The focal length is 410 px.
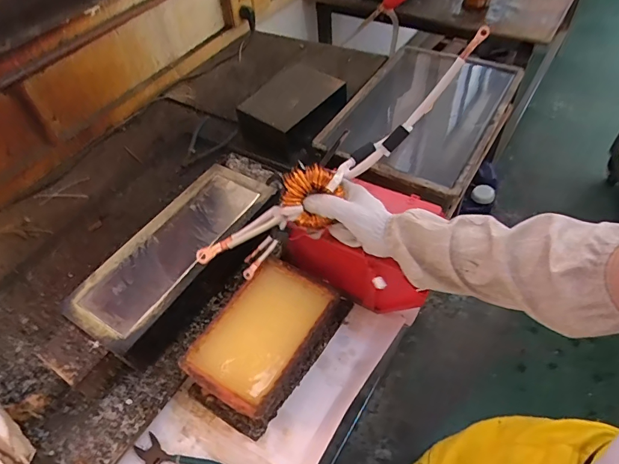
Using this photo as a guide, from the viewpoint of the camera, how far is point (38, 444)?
0.533 metres

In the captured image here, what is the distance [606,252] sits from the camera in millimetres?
365

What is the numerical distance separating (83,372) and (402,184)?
56.2 centimetres

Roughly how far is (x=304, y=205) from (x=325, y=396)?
257mm

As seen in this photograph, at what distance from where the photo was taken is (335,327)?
60.3 cm

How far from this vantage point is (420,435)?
3.885ft

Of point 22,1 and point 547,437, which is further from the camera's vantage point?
point 22,1

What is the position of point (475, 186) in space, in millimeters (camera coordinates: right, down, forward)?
(509, -141, 1252)

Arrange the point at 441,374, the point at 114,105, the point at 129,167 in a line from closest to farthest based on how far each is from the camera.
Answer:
the point at 129,167, the point at 114,105, the point at 441,374

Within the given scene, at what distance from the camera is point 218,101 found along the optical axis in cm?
105.7

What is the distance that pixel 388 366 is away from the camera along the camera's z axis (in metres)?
1.265

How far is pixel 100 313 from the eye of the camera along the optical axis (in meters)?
0.559

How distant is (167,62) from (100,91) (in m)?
0.208

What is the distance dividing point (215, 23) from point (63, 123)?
21.97 inches

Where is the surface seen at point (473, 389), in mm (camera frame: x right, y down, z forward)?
(492, 471, 1225)

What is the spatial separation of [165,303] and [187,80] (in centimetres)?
77.3

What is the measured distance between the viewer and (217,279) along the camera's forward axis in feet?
2.039

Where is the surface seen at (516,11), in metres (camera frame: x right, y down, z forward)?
(0.575, -0.613, 1.135)

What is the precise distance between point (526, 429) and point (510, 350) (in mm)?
942

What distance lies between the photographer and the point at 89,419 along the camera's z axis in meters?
0.549

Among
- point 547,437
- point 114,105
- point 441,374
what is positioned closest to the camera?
point 547,437

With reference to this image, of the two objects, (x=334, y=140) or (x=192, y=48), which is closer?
(x=334, y=140)

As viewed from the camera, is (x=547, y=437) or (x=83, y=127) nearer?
(x=547, y=437)
